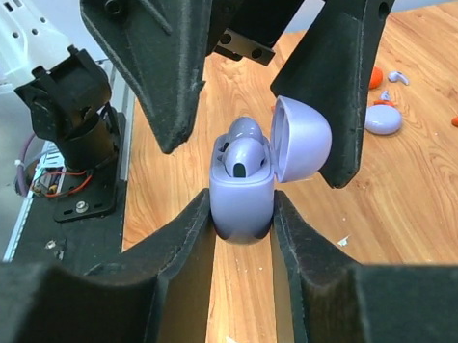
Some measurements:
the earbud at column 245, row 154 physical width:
1.3 centimeters.
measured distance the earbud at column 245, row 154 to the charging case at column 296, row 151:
1.5 centimeters.
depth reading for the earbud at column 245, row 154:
11.2 centimeters.
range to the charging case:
10.9 centimeters.
